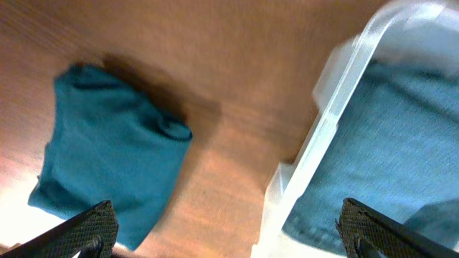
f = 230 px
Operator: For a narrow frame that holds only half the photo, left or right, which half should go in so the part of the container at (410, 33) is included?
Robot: right
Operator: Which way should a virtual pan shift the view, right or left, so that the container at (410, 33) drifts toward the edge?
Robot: left
